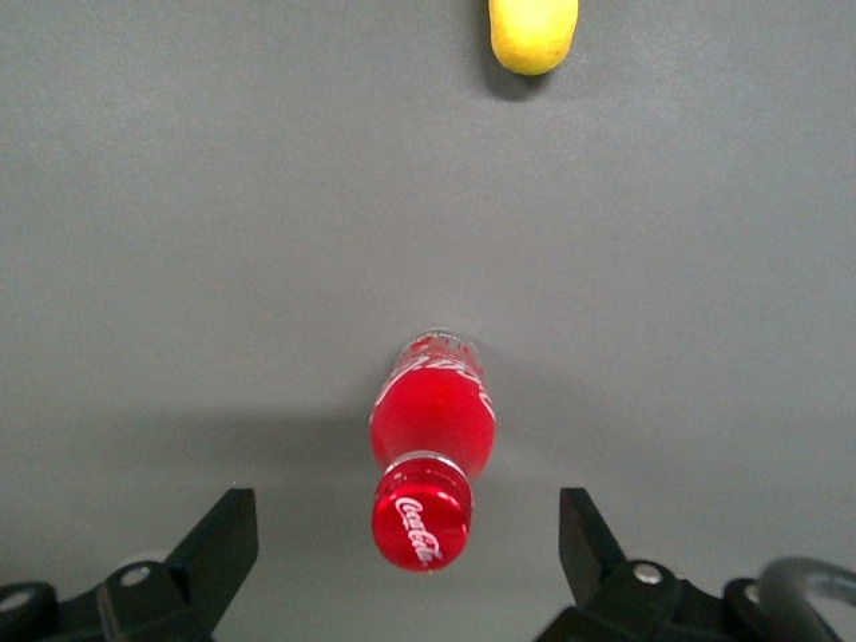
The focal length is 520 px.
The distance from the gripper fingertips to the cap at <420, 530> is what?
0.025 meters
